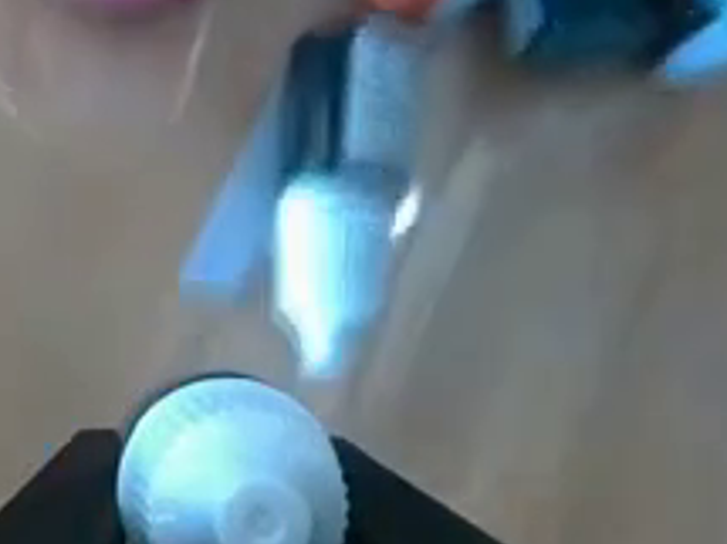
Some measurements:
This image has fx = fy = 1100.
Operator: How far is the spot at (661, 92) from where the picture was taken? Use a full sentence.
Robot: The range from the camera to the spot at (661, 92) is 19.5cm.
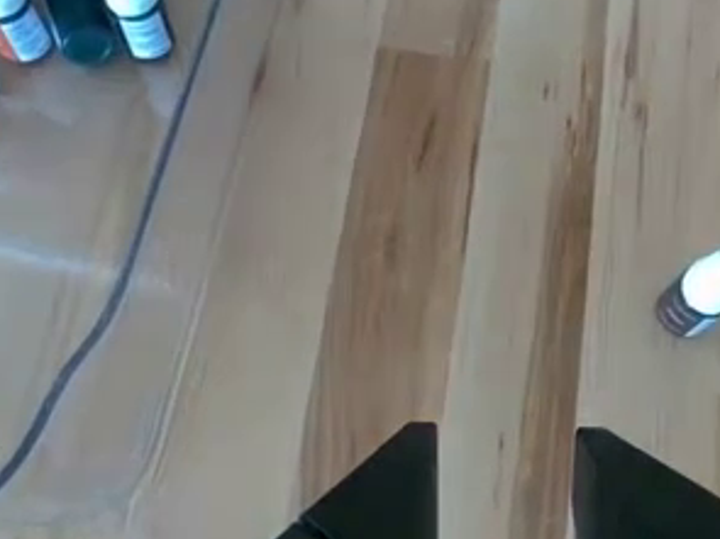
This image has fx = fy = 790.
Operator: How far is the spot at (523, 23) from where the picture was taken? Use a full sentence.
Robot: The range from the camera to the spot at (523, 23) is 31.7cm.
